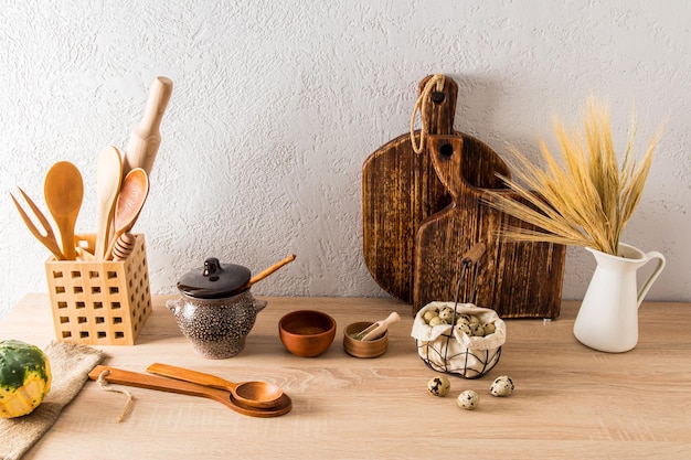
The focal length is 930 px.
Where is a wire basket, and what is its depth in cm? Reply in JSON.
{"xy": [456, 338], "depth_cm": 129.6}
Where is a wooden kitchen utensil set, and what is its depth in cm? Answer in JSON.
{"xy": [113, 249], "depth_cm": 137.4}
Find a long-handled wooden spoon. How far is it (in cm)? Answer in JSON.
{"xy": [188, 389], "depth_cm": 127.7}
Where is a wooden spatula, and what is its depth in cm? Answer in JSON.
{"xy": [106, 195], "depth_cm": 137.5}
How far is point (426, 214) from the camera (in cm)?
148.8
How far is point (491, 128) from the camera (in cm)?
148.3
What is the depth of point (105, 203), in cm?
137.9
